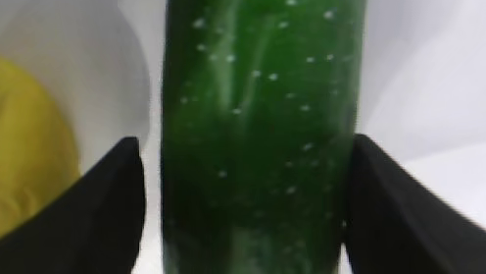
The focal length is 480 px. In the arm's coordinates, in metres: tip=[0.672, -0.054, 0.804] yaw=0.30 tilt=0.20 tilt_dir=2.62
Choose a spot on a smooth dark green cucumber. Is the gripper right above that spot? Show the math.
Smooth dark green cucumber: pixel (263, 96)
Going straight down, the gripper lands at: (240, 168)
Offset right in the picture ~ 0.007 m
Offset up in the picture ~ 0.027 m
Picture right, in the arm's axes = (cos(yaw), sin(yaw)) = (cos(0.30), sin(0.30)) = (0.955, 0.296)
Picture up, in the arm's axes = (-sin(yaw), cos(yaw)) = (-0.296, 0.955)
Move = offset right * picture right + offset up * picture up = 0.007 * (0.955, 0.296) + 0.027 * (-0.296, 0.955) = (-0.001, 0.028) m
Target = tip + move = (0.672, -0.054) + (-0.001, 0.028) = (0.671, -0.026) m
Length of the move = sqrt((-0.001)**2 + 0.028**2) = 0.028 m
Lined up (within 0.02 m)? 0.028 >= 0.02, so no
